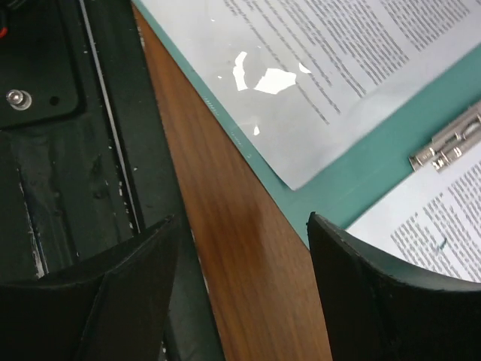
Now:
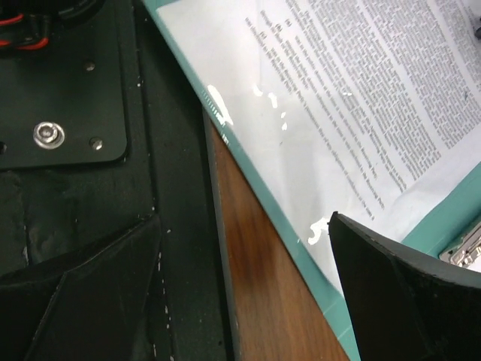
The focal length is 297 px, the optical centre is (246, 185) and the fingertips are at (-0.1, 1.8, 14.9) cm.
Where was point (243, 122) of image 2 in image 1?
[194, 49]
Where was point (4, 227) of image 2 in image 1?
[4, 170]
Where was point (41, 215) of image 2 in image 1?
[28, 159]
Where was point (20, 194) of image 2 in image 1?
[11, 145]
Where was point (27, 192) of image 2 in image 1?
[14, 144]
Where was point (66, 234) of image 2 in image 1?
[48, 173]
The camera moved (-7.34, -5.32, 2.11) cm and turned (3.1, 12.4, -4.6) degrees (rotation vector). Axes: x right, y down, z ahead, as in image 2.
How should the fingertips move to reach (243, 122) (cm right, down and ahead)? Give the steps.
In image 1: (194, 49)
Lens distortion: small
Without the rotation = (194, 49) rotated by (-3.1, -12.4, 4.6) degrees = (137, 54)
Shift in x = 137 - 243 = -106 px
Pixels from centre = 137 - 246 = -109 px
Depth = (focal length · move right - pixels from centre · move ahead) / shift = (297 · (-7.34) - (-109) · 2.11) / (-106) = (-2179.98 - (-229.99)) / (-106) = -1949.99 / (-106) = 18.4 cm
Right of the camera = (x - centre x) · depth / focal length = (243 - 246) · 18.4 / 297 = -0.2 cm
Down from the camera = (y - centre y) · depth / focal length = (122 - 185) · 18.4 / 297 = -3.9 cm
Offset = (right, down, depth) - fingertips = (-0.2, -3.9, 18.4) - (-0.1, 1.8, 14.9) = (-0.1, -5.7, 3.5) cm
Between the fingers? no
